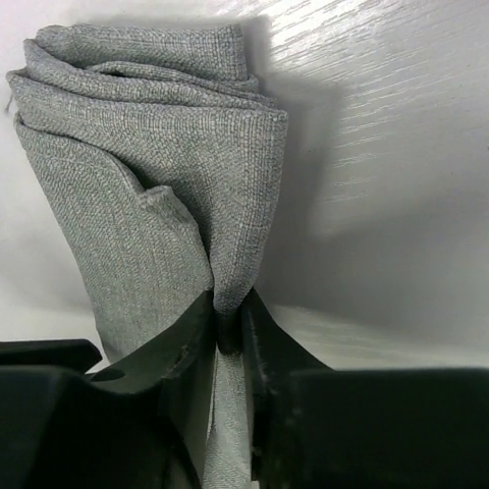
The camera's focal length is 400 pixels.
Looking at the image, how far left or right of the fingertips is the napkin near (x=161, y=173)?
left: 0.8 inches
Forward gap along the approach axis between gripper tips and the napkin near (x=161, y=173)?
0.8 inches
